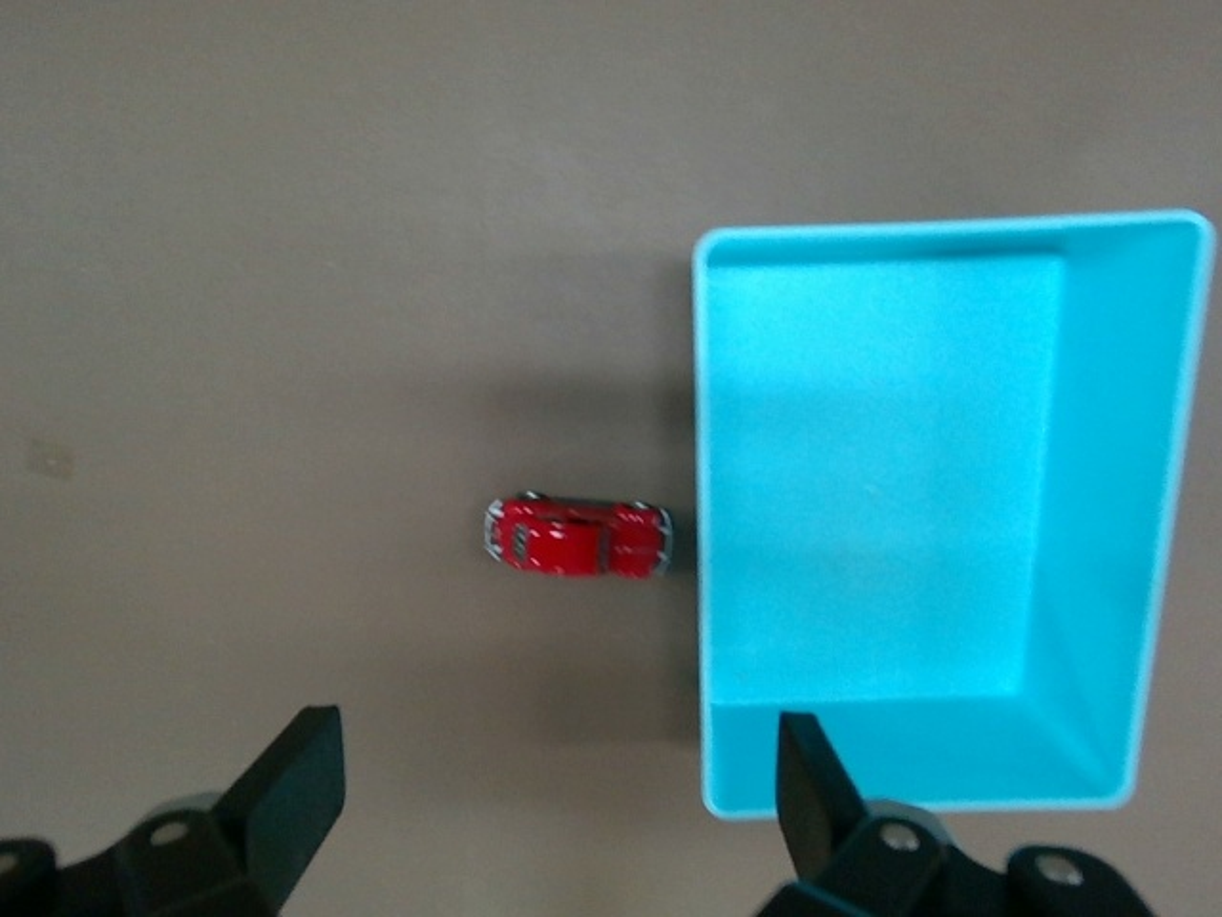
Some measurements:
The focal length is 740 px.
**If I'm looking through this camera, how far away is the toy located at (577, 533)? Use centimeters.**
Roughly 43.1 cm from the viewpoint.

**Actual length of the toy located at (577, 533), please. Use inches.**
About 4.7 in, I think.

